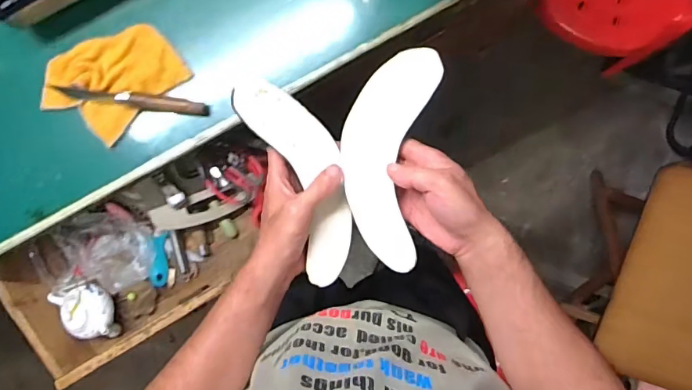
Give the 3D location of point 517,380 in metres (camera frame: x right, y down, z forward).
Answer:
(0.164, 0.177, 0.428)

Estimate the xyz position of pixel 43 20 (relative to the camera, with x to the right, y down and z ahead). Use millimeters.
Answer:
(-404, -232, 632)

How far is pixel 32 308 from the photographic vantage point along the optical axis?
778 mm

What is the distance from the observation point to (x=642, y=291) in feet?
3.335

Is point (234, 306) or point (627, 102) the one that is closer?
point (234, 306)

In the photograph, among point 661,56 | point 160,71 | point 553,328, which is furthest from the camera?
point 661,56

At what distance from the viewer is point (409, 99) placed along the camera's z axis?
441 mm

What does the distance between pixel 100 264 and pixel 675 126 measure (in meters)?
1.794

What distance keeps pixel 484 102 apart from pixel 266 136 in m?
1.206

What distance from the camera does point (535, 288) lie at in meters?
0.419

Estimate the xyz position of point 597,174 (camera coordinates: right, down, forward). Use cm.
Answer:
(82.2, -6.6, 148.9)

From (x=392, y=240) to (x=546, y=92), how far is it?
1.190m

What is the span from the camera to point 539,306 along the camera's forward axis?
0.421 metres

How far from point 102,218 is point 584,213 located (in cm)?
147.2

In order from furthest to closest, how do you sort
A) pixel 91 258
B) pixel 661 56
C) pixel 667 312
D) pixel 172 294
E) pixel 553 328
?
1. pixel 661 56
2. pixel 667 312
3. pixel 172 294
4. pixel 91 258
5. pixel 553 328

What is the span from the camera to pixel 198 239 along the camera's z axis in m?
0.814

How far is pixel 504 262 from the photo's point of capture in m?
0.426

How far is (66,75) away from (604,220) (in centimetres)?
139.4

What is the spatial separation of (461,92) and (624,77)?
49.0 cm

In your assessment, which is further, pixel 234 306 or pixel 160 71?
pixel 160 71

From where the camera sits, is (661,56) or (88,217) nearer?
(88,217)

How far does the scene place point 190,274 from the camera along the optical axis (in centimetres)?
82.4

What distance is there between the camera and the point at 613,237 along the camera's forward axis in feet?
4.110
